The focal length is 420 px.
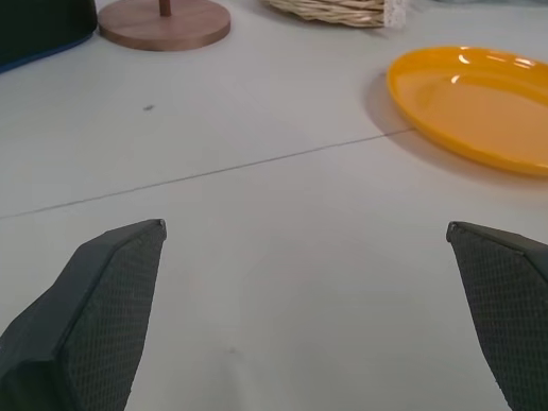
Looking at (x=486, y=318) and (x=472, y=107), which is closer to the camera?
(x=486, y=318)

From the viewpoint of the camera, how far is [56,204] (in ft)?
0.774

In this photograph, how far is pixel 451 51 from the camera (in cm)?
39.2

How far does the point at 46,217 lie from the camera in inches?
8.99

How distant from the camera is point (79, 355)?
0.198 ft

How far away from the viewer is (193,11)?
453 mm

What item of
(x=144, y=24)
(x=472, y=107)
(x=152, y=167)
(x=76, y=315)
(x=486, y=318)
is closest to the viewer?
(x=76, y=315)

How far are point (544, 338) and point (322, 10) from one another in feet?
1.459

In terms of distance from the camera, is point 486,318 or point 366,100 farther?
point 366,100

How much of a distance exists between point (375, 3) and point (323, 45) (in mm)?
81

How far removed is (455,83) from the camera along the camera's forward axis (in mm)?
374

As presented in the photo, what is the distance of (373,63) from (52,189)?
308 millimetres

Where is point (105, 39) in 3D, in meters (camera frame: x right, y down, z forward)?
(-0.168, -0.166, 0.413)

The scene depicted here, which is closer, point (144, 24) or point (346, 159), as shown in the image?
point (346, 159)

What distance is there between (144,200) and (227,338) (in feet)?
0.344

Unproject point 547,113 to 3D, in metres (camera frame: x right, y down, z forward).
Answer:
(0.229, -0.078, 0.349)

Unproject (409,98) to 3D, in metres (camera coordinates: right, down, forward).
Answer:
(0.111, -0.089, 0.345)

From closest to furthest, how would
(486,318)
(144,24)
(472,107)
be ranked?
1. (486,318)
2. (472,107)
3. (144,24)

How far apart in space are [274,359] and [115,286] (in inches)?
4.48

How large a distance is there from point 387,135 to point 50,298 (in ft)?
0.931

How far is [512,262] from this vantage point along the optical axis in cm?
7.8

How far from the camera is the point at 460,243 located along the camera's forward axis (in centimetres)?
9.8

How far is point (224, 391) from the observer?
16.0cm
